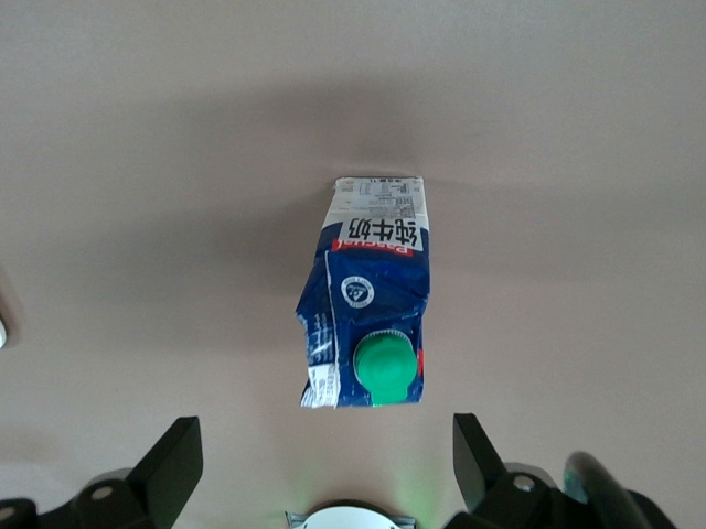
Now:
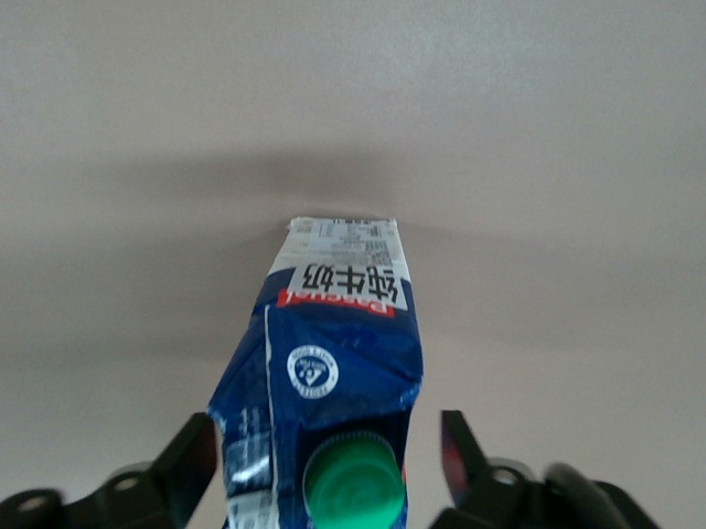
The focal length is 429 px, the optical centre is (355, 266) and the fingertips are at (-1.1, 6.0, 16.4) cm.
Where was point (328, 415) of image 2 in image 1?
[368, 318]
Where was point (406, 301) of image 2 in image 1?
[422, 244]
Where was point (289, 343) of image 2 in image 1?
[342, 274]
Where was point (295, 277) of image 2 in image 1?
[343, 229]
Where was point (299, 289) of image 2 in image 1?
[346, 238]
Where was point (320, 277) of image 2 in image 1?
[361, 228]
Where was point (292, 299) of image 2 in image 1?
[342, 245]
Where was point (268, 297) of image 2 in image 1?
[325, 244]
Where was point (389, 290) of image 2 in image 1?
[411, 237]
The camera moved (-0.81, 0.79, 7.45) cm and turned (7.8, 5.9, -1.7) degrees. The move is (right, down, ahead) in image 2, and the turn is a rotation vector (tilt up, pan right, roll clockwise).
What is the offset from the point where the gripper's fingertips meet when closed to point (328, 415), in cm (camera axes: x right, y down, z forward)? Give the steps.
In image 1: (368, 318)
Lens distortion: small
Corrected for the turn = (368, 318) rotated by (-7.8, -5.9, 1.7) degrees = (321, 379)
Shift in y = 379 − 415 = -36 px
Pixels from centre = 379 − 266 = 113 px
Depth = (focal length × move down − pixels from centre × move ahead) ÷ shift = (429 × 0.79 − 113 × 7.45) ÷ (-36) = (338.91 − 841.85) ÷ (-36) = -502.94 ÷ (-36) = 14.0 cm
Right of the camera = (x − centre x) × depth ÷ focal length = (328 − 355) × 14.0 ÷ 429 = -0.9 cm
Down from the camera = (y − centre y) × depth ÷ focal length = (415 − 266) × 14.0 ÷ 429 = 4.9 cm
From the fingertips = (right, down, depth) − fingertips = (-0.9, 4.9, 14.0) − (-1.1, 6.0, 16.4) = (0.2, -1.1, -2.4) cm
Between the fingers? maybe
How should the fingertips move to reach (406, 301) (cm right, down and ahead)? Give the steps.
In image 1: (422, 244)
Lens distortion: small
Corrected for the turn = (422, 244) rotated by (-7.8, -5.9, 1.7) degrees = (377, 304)
Shift in x = 377 − 406 = -29 px
Pixels from centre = 377 − 355 = 22 px
Depth = (focal length × move right − pixels from centre × move ahead) ÷ shift = (429 × (-0.81) − 22 × 7.45) ÷ (-29) = (-347.49 − 163.9) ÷ (-29) = -511.39 ÷ (-29) = 17.6 cm
Right of the camera = (x − centre x) × depth ÷ focal length = (406 − 355) × 17.6 ÷ 429 = 2.1 cm
Down from the camera = (y − centre y) × depth ÷ focal length = (301 − 266) × 17.6 ÷ 429 = 1.4 cm
From the fingertips = (right, down, depth) − fingertips = (2.1, 1.4, 17.6) − (-1.1, 6.0, 16.4) = (3.2, -4.6, 1.2) cm
Between the fingers? no
